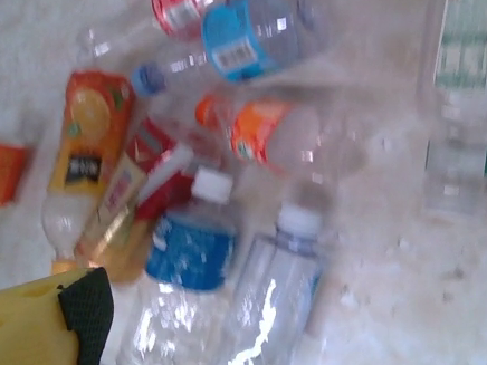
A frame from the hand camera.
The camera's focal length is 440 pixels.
(1) Scanning the photo from top to bottom, which of the orange juice bottle @ [82, 142] or the blue-labelled bottle @ [249, 41] would you reach last?
Solution: the orange juice bottle
(2) Would packing the green-labelled bottle @ [461, 75] away shrink the tally of items right of the gripper in the camera's view?
Solution: yes
(3) Consider two claims. First: the orange juice bottle @ [82, 142] is farther from the lens than the green-labelled bottle @ [461, 75]. Second: the green-labelled bottle @ [461, 75] is farther from the lens than the orange juice bottle @ [82, 142]. Which one is correct, the first claim or the second claim?
Solution: the first claim
(4) If someone at the camera is told to take the rightmost of the two, which do they pick, the orange juice bottle @ [82, 142] or the blue-labelled bottle @ [249, 41]?
Solution: the blue-labelled bottle
(5) Going to the green-labelled bottle @ [461, 75] after the orange juice bottle @ [82, 142], would the gripper head right or left?
Solution: right
(6) After applying np.flipud to the image, which would appear higher, the orange juice bottle @ [82, 142] or the green-labelled bottle @ [461, 75]?
Solution: the orange juice bottle
